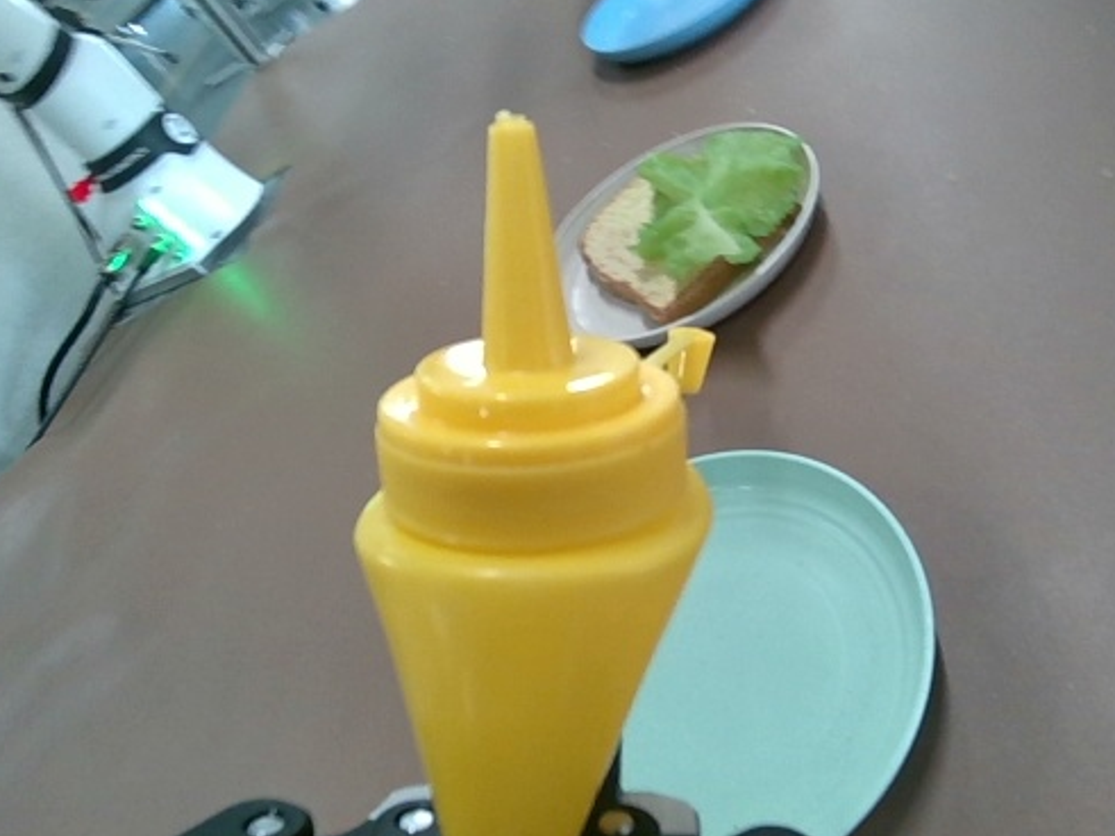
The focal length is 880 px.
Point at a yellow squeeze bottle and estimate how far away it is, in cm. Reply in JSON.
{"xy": [527, 539], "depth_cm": 9.4}
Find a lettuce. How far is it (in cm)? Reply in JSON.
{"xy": [721, 198], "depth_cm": 52.2}
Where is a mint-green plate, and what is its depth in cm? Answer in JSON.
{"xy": [786, 687], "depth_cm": 35.1}
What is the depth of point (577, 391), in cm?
9.6
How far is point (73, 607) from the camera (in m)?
0.684
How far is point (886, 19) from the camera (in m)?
0.642
